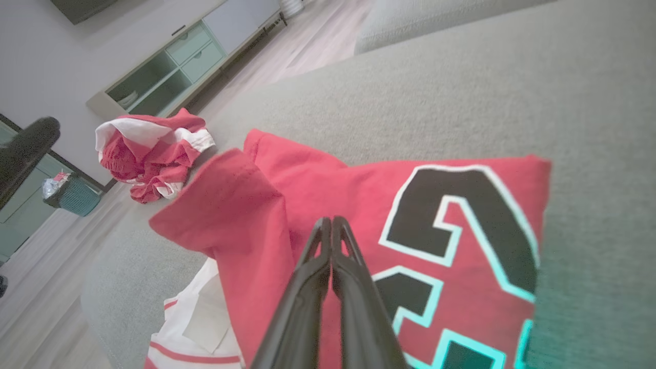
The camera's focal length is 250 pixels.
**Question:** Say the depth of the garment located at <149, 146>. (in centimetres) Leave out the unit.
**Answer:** 34.9

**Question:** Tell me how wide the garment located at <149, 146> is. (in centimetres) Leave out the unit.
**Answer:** 15.0

